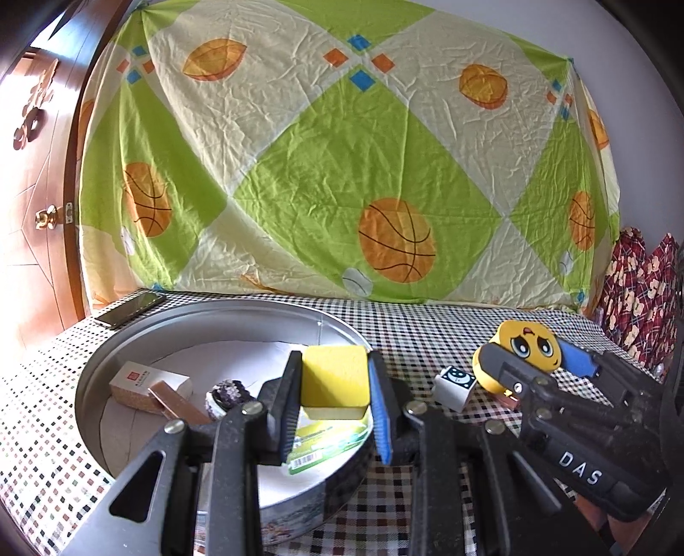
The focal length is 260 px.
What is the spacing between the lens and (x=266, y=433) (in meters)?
0.069

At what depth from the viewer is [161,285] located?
472 mm

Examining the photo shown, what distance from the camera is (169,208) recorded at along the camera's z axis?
43.0 cm

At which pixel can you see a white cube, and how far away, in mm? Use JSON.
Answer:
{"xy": [455, 382], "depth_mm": 234}

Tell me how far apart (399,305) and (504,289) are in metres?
0.259

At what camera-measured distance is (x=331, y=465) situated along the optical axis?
163mm

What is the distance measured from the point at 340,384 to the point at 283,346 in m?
0.232

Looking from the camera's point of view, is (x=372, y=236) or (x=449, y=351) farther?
(x=372, y=236)

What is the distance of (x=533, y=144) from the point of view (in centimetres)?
39.2

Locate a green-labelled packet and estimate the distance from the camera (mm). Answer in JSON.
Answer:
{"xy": [325, 440], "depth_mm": 159}

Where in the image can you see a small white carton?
(147, 382)

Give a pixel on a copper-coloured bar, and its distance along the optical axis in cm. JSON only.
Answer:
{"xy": [175, 404], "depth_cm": 14.8}

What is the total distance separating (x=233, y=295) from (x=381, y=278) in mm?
300

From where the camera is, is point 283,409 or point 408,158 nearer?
point 283,409

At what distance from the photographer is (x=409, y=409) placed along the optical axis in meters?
0.075

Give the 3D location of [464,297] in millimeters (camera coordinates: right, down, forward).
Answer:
(282, 12, 520)

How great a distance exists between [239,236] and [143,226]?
0.702 ft

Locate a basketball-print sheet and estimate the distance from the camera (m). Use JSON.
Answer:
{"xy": [342, 171], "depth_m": 0.419}

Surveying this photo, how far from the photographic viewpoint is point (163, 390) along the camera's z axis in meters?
0.156

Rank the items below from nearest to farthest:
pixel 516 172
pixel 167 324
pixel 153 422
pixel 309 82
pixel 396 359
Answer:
pixel 153 422, pixel 167 324, pixel 396 359, pixel 309 82, pixel 516 172

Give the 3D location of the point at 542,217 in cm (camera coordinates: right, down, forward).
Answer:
(48.2, -17.3, 44.6)

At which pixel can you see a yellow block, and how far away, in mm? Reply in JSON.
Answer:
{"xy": [335, 382], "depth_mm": 103}

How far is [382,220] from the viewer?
1.479ft
